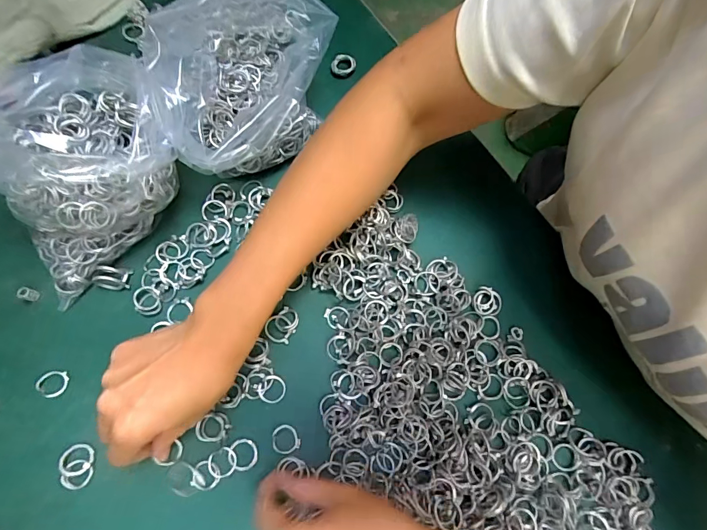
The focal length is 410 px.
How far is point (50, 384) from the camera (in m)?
0.33
